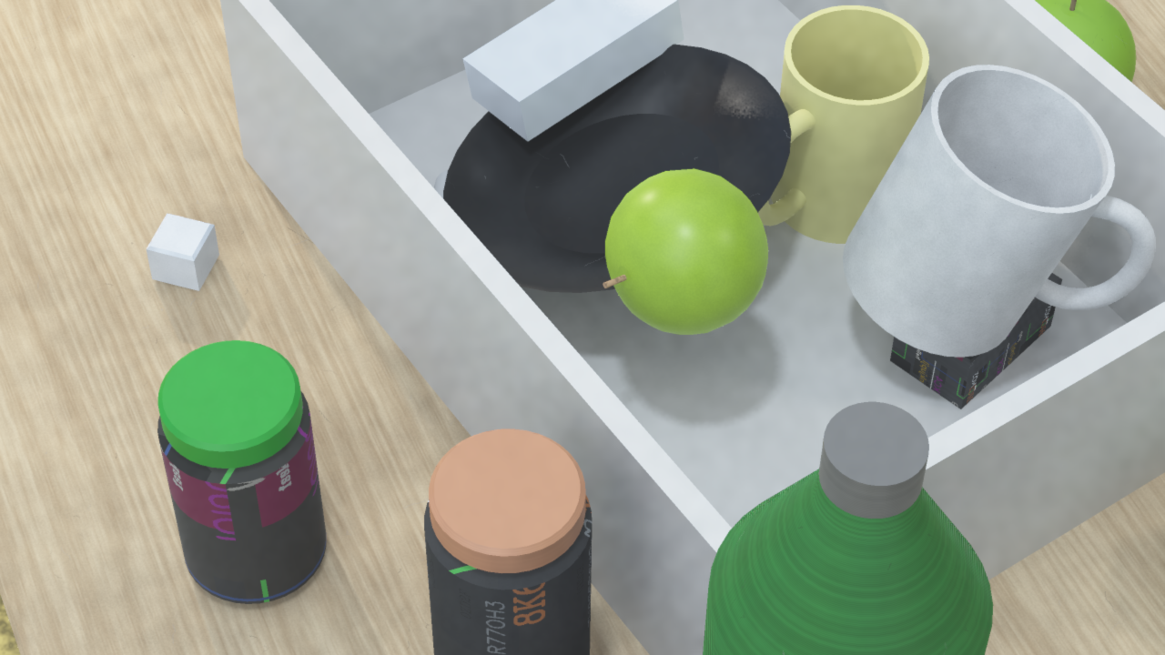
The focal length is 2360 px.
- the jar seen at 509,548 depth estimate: 85 cm
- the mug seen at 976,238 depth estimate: 97 cm
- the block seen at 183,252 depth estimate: 110 cm
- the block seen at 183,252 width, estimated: 3 cm
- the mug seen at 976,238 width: 12 cm
